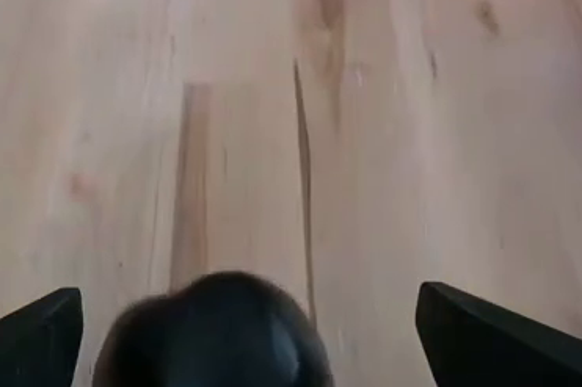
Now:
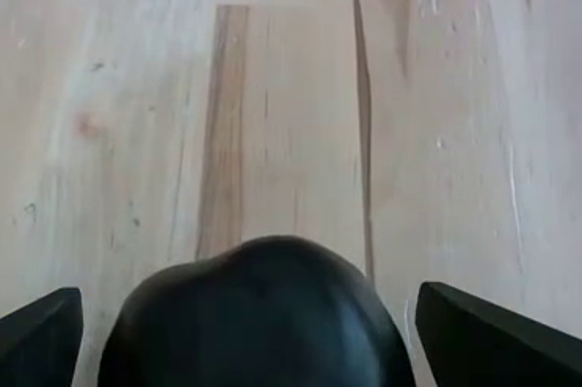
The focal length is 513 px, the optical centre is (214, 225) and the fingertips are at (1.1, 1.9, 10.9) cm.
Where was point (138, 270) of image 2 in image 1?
[123, 300]
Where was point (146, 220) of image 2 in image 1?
[128, 261]
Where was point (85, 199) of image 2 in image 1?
[78, 245]
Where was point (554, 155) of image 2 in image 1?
[455, 197]
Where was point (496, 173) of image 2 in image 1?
[410, 212]
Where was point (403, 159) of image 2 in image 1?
[336, 203]
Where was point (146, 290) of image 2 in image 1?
[127, 316]
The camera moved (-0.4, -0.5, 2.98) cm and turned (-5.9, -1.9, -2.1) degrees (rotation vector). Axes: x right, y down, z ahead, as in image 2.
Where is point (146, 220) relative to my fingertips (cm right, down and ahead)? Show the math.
Same point in image 1: (128, 261)
Lens distortion: small, but the shift is too small to rely on once the turn is undone
Estimated depth: about 13.5 cm
Right of the camera = (x - centre x) * depth / focal length = (146 - 214) * 13.5 / 513 = -1.8 cm
Down from the camera = (y - centre y) * depth / focal length = (220 - 225) * 13.5 / 513 = -0.1 cm
From the fingertips = (right, down, depth) - fingertips = (-1.8, -0.1, 13.5) - (1.1, 1.9, 10.9) = (-2.9, -2.0, 2.6) cm
Would the fingertips close on that exact spot? no
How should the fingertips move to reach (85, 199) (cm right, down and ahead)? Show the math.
Same point in image 1: (78, 245)
Lens distortion: small
Without the rotation = (78, 245) rotated by (5.9, 1.9, 2.1) degrees = (96, 188)
Shift in x = 96 - 85 = 11 px
Pixels from centre = 96 - 214 = -118 px
Depth = (focal length * move right - pixels from centre * move ahead) / shift = (513 * (-0.4) - (-118) * 2.98) / 11 = (-205.2 - (-351.64)) / 11 = 146.44 / 11 = 13.3 cm
Right of the camera = (x - centre x) * depth / focal length = (85 - 214) * 13.3 / 513 = -3.3 cm
Down from the camera = (y - centre y) * depth / focal length = (199 - 225) * 13.3 / 513 = -0.7 cm
From the fingertips = (right, down, depth) - fingertips = (-3.3, -0.7, 13.3) - (1.1, 1.9, 10.9) = (-4.4, -2.6, 2.4) cm
Would the fingertips close on that exact spot? no
